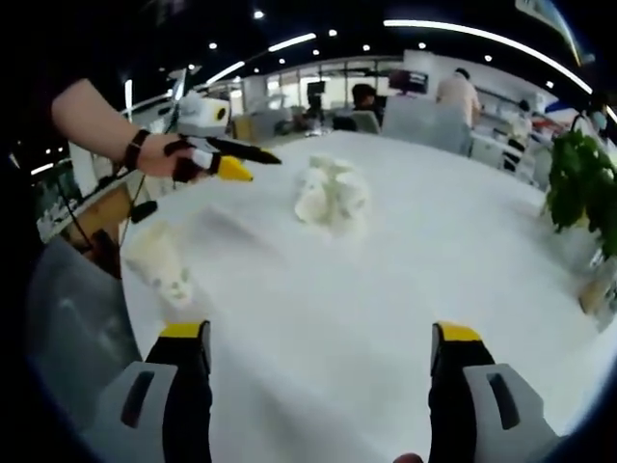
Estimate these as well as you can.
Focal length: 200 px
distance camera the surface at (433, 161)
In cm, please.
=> 64.3 cm
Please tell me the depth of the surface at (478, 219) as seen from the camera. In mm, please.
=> 332 mm
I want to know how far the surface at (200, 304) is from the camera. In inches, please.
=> 8.3 in
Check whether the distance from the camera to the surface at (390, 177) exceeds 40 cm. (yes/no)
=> yes
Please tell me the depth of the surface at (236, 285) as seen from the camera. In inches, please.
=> 9.4 in
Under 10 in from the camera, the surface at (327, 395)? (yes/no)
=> yes
